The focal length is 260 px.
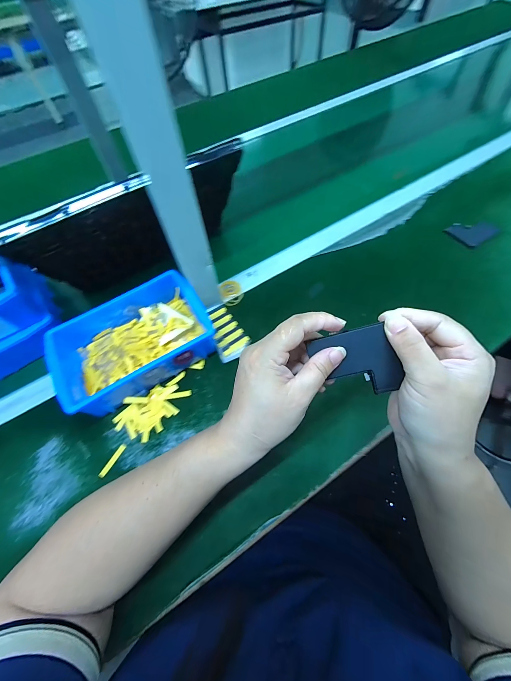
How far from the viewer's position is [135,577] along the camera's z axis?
0.207 metres

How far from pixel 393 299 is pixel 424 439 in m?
0.290

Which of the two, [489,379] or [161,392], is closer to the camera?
[489,379]

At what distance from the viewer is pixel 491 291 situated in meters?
0.414

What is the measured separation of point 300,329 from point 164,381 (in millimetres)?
257

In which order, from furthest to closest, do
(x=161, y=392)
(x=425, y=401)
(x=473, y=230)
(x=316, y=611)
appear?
1. (x=473, y=230)
2. (x=161, y=392)
3. (x=316, y=611)
4. (x=425, y=401)

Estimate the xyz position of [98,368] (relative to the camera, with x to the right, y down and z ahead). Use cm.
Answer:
(-22.2, 4.0, 37.3)

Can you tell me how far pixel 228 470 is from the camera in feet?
0.649

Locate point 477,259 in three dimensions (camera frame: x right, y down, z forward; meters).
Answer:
(0.378, -0.138, 0.449)

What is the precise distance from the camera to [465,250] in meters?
0.463

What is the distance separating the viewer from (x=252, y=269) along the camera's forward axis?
47.9 centimetres

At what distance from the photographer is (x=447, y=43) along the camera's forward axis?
1.204 meters

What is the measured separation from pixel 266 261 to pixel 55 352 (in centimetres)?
36.0

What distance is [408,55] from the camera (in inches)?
48.79

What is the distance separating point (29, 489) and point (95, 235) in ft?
1.071

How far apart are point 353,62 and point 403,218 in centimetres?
120.2

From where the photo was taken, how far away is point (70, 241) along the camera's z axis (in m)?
0.322

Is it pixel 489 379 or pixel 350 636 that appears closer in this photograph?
pixel 489 379

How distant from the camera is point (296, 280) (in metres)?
0.465

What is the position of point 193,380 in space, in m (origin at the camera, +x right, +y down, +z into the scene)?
(-0.090, 0.058, 0.382)

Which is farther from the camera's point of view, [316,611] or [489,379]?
[316,611]

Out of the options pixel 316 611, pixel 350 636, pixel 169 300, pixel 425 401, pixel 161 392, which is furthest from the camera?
pixel 169 300

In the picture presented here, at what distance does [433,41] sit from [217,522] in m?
2.011
